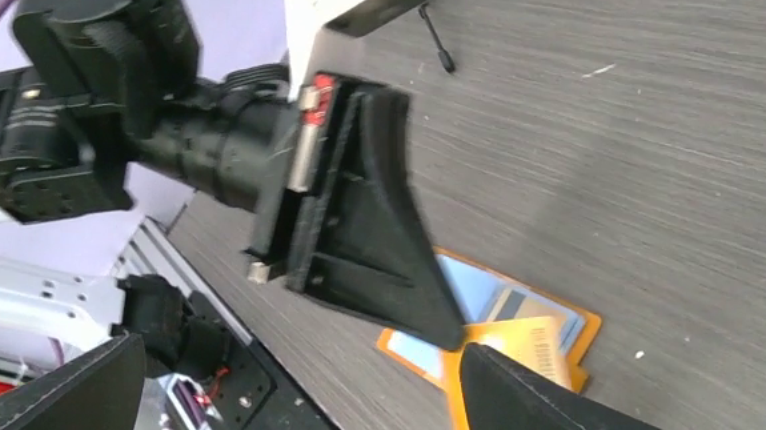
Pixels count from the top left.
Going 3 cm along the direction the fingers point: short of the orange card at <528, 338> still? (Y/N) Y
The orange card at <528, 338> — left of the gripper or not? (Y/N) N
